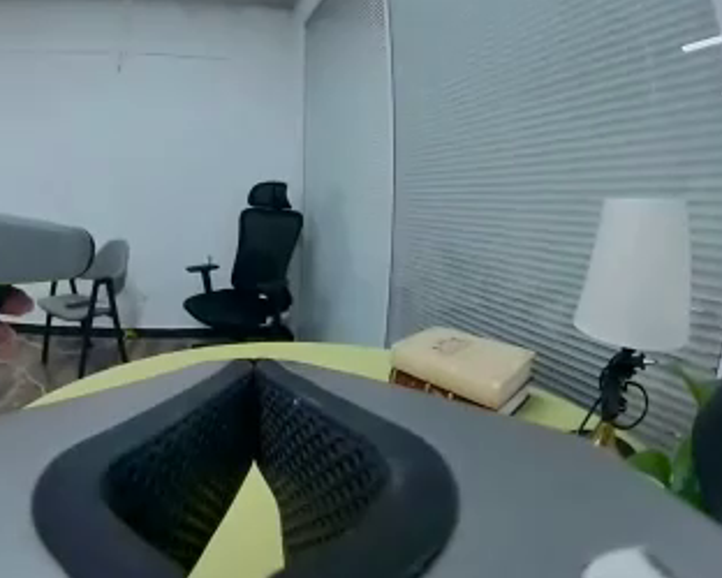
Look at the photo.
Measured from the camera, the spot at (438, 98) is 1074 millimeters away.
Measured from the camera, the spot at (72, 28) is 1431 millimeters away.
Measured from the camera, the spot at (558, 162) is 775 millimeters away.
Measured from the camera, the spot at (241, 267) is 2276 millimeters away.
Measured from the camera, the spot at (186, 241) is 2253 millimeters away.
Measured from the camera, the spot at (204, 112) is 2049 millimeters away.
